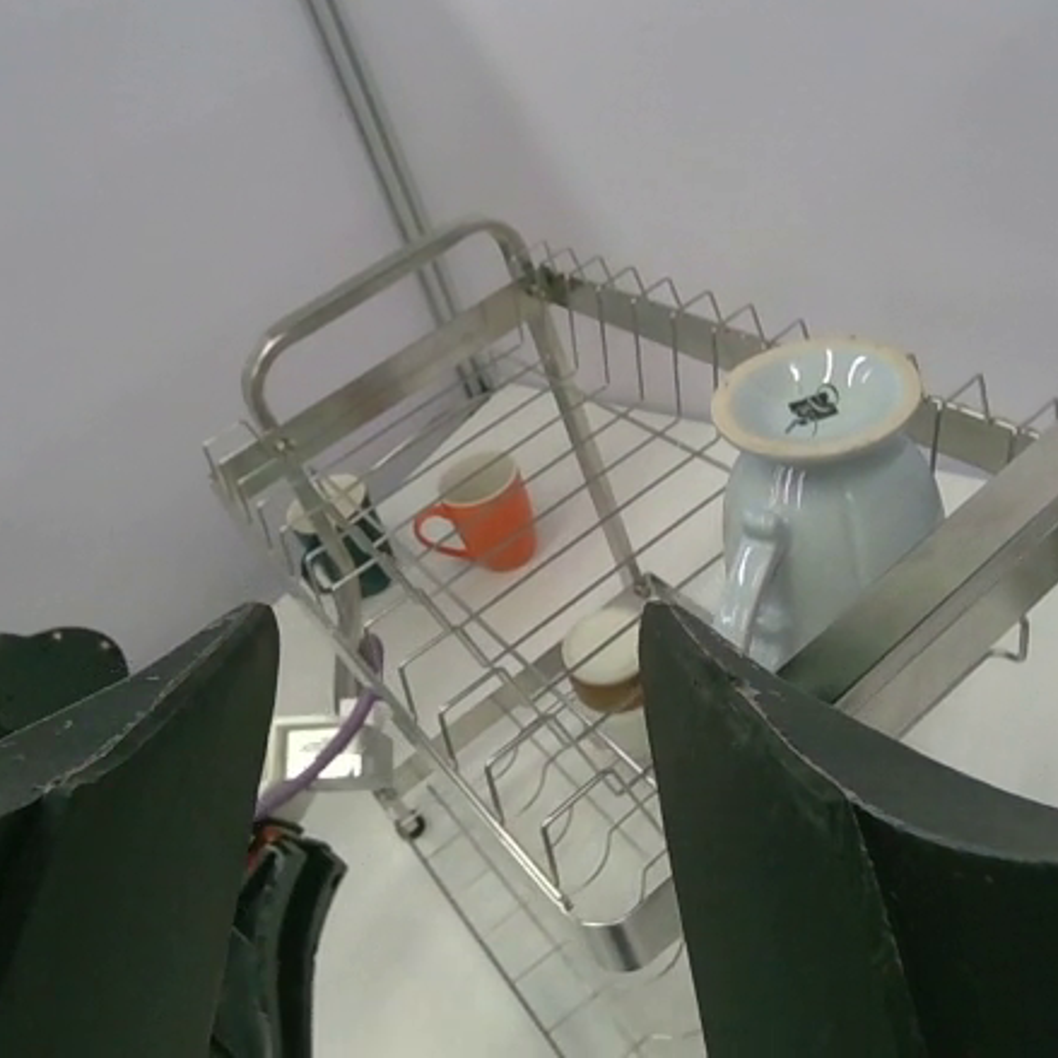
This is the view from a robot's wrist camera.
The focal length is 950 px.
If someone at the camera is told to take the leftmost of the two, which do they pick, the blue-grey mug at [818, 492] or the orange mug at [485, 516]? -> the orange mug
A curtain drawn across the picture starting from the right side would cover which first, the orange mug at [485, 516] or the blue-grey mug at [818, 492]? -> the blue-grey mug
